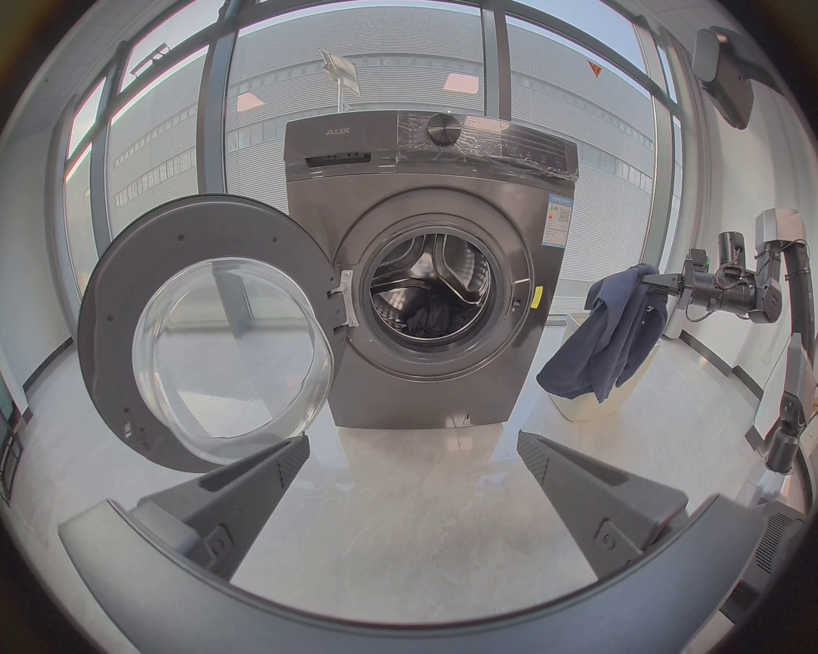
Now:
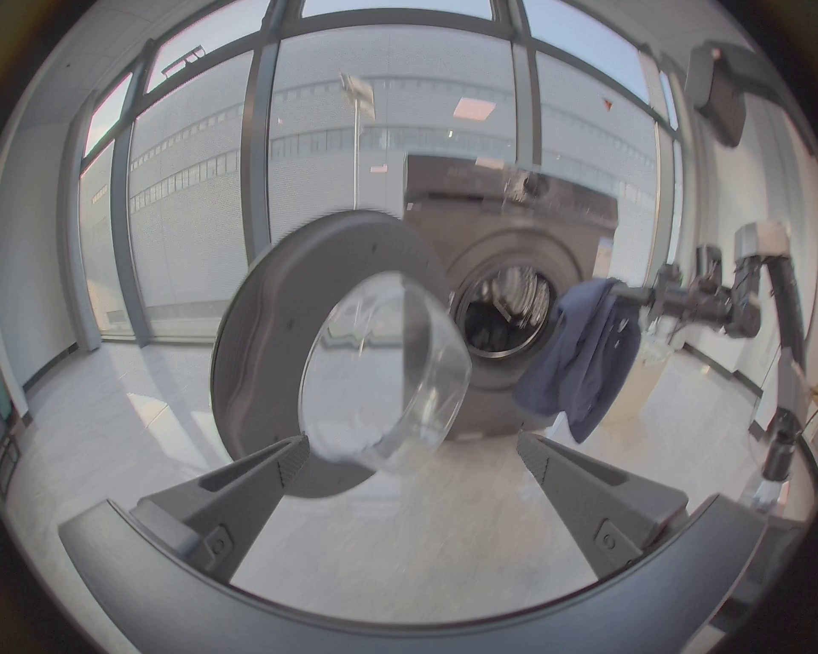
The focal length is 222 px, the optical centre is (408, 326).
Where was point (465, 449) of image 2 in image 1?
[403, 443]
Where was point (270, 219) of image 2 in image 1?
hidden
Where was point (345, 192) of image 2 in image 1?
hidden
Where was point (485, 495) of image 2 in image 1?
[414, 497]
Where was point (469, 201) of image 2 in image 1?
[356, 161]
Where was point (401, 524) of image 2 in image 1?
[320, 517]
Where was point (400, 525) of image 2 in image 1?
[318, 517]
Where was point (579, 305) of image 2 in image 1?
moved
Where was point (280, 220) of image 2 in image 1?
hidden
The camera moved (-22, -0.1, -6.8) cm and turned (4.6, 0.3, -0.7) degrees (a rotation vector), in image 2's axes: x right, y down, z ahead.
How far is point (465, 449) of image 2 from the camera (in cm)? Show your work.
Match in image 1: (403, 443)
Lens distortion: too large to triangulate
Depth ≈ 69.8 cm
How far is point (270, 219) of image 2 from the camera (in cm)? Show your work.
Match in image 1: hidden, so can't triangulate
Depth ≈ 106.9 cm
